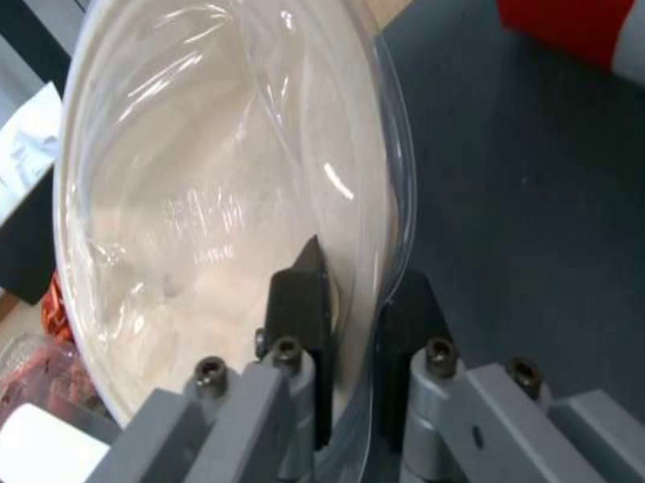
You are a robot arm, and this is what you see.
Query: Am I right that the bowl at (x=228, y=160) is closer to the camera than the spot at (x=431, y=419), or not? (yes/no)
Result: No
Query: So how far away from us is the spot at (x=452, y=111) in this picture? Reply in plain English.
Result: Roughly 8 in.
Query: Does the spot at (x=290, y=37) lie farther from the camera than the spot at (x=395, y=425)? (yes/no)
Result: Yes
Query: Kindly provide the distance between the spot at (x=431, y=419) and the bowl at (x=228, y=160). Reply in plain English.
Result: They're about 4 in apart.
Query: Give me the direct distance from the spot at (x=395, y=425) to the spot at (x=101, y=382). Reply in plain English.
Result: It's about 5 in.
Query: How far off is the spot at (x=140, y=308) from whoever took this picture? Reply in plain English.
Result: The camera is 6 in from the spot at (x=140, y=308).
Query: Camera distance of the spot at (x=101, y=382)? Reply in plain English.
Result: The spot at (x=101, y=382) sits about 6 in away.
